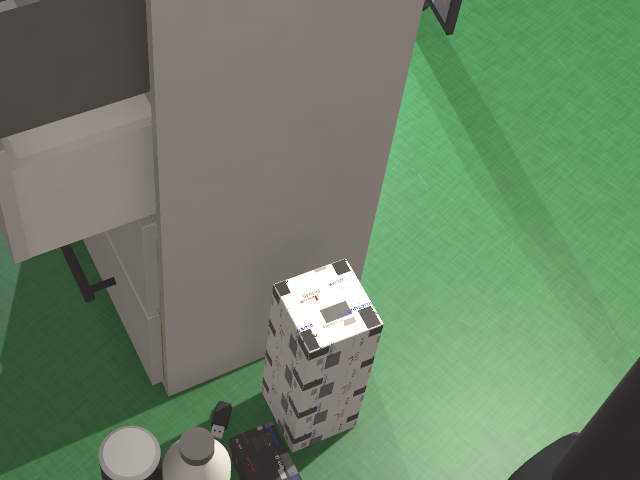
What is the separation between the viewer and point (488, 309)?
124.9 cm

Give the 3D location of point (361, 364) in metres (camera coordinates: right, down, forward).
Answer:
(0.038, 0.113, 1.031)

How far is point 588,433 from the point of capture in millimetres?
907

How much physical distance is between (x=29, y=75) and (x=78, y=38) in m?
0.04

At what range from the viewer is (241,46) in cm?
77.5

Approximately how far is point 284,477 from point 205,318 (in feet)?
0.56

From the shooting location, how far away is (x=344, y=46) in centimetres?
83.1

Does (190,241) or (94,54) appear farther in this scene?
(190,241)

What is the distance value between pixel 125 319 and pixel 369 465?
28.8 centimetres

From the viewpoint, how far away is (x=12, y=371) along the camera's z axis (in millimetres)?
1156

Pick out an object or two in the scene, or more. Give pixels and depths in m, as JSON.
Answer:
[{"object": "plug", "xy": [221, 419], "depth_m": 1.137}]

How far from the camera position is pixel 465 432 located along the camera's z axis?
116.4cm

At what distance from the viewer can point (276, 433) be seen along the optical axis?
110.5 cm

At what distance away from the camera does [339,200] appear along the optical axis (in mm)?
1006

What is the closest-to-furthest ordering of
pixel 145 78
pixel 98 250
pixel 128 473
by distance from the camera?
pixel 145 78, pixel 128 473, pixel 98 250

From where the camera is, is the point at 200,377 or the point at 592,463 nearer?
the point at 592,463

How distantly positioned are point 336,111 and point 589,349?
1.613 ft

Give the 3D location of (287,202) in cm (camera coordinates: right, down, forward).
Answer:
(-2.8, -3.2, 96.6)
